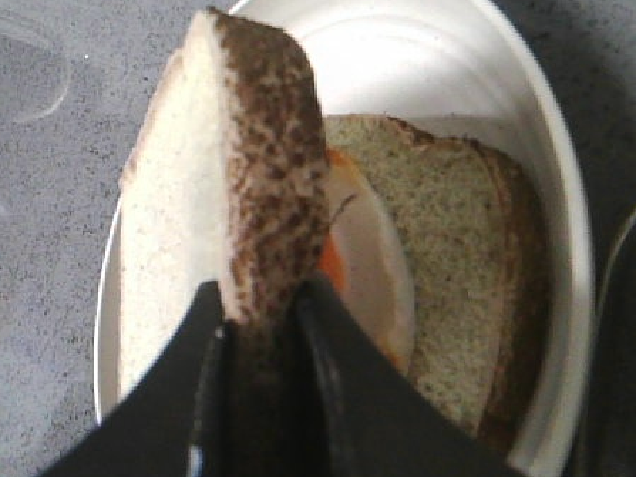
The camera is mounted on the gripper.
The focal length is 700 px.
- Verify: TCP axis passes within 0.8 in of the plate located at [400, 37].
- No
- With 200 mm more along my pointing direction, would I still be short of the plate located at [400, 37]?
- No
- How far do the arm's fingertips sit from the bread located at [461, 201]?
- Looks like 2.7 in.
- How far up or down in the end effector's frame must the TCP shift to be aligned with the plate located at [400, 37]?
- It's 1.0 in up in the gripper's frame.
